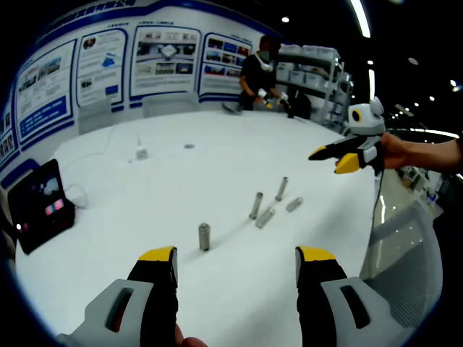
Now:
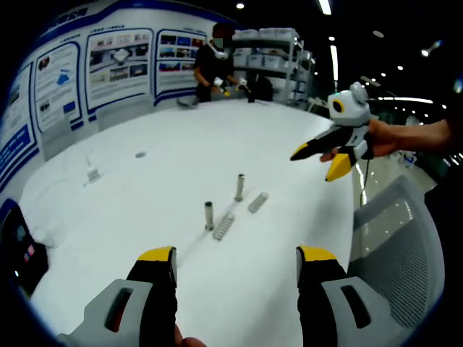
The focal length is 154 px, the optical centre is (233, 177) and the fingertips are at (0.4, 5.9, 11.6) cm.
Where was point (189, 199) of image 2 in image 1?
[231, 194]
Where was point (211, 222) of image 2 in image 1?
[256, 212]
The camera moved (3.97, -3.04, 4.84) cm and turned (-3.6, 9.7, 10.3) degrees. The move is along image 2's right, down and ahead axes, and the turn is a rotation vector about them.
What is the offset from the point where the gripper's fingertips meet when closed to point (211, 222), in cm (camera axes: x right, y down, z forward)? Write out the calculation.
In image 1: (256, 212)
Lens distortion: too large to triangulate
Depth by eye ≈ 22.9 cm
Right of the camera ≈ -3.5 cm
Down from the camera ≈ 7.0 cm
From the fingertips = (right, down, depth) − fingertips = (-3.5, 7.0, 22.9) − (0.4, 5.9, 11.6) = (-3.9, 1.1, 11.3) cm
Would closing now pinch that exact spot? no
